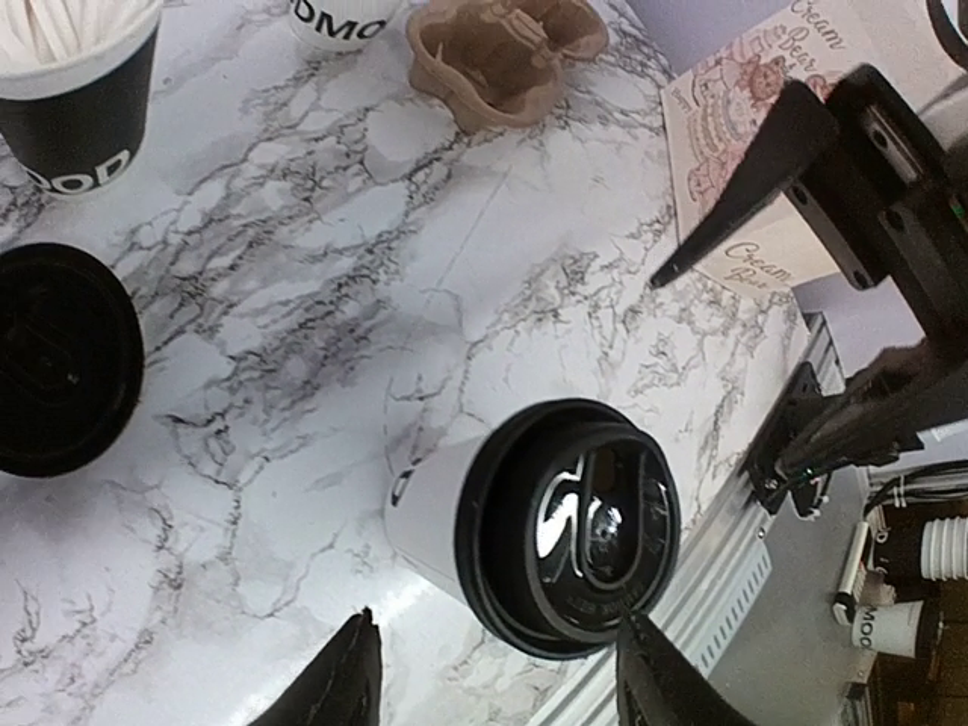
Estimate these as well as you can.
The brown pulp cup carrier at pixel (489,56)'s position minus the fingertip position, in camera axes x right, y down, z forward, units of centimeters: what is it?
-0.4, -27.4, 21.8

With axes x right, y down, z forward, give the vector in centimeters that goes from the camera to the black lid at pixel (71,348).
-17.1, -1.0, 15.8

